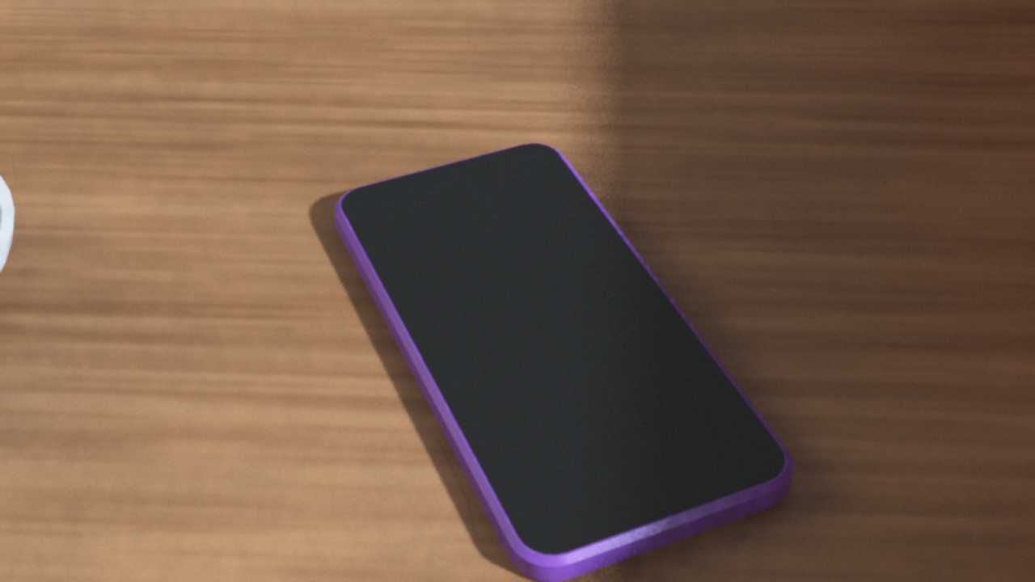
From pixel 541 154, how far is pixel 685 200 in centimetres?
4.3

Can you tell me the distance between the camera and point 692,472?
0.317m

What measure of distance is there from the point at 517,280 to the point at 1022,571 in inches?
5.46

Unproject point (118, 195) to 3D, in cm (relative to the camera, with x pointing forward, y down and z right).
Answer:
(40.7, -2.7, -11.4)

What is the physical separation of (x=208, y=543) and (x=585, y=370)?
0.096 m

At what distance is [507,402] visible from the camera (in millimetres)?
334

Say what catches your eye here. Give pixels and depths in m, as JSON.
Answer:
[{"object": "phone", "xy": [557, 362], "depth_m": 0.343}]

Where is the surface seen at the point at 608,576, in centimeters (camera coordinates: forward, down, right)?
(30.6, 6.1, 2.0)

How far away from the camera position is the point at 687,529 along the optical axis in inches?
12.23

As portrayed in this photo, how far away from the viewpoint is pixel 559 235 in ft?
1.243

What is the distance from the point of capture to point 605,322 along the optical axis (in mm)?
354

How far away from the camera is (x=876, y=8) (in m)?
0.479

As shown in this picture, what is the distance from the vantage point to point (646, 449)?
1.058 feet

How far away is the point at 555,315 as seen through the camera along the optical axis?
35.6cm

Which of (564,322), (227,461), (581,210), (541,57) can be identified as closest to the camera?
(227,461)

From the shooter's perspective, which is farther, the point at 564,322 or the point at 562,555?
the point at 564,322

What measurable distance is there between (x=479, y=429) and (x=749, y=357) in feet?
0.243

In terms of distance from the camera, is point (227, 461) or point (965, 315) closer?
point (227, 461)
